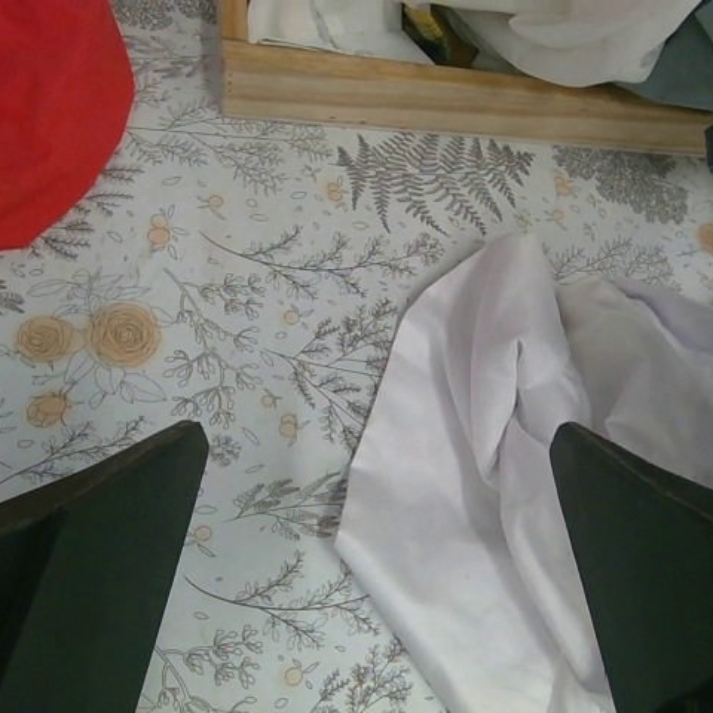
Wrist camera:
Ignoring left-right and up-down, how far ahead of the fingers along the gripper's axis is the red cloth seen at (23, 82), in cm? 24.5 centimeters
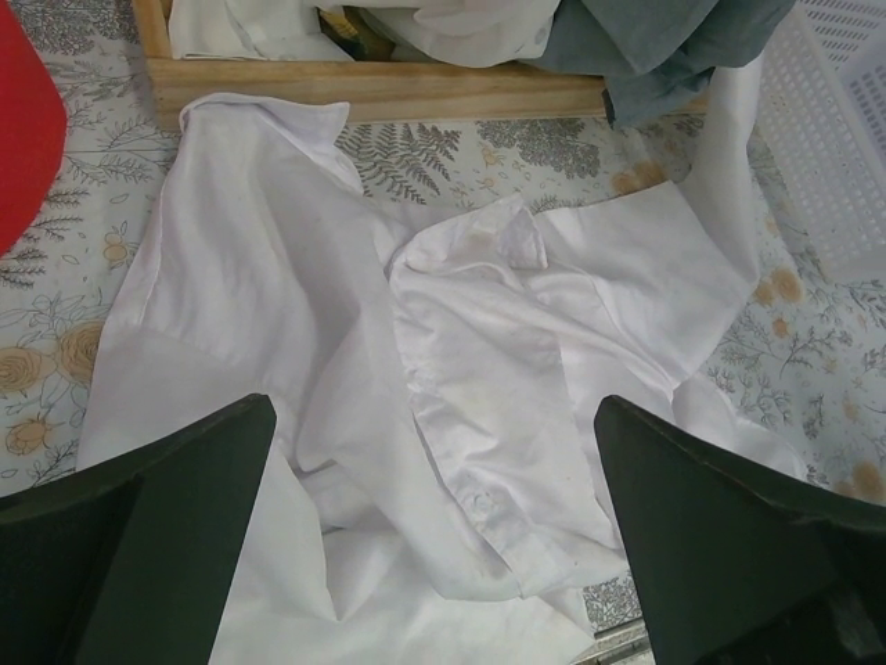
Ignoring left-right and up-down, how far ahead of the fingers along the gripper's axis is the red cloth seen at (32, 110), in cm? 23.6 centimeters
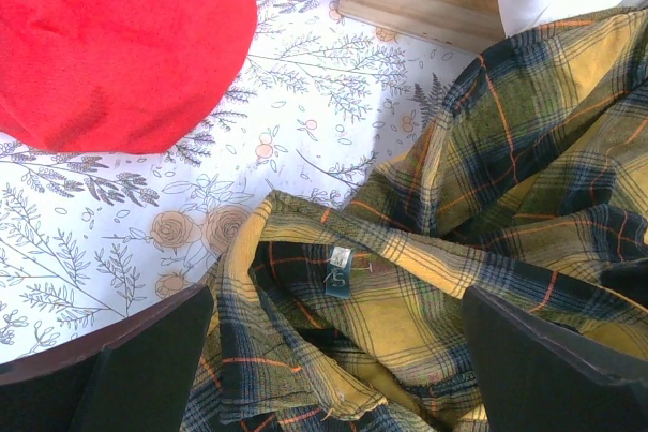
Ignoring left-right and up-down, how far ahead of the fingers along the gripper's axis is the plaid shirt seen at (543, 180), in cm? 15.1 centimeters
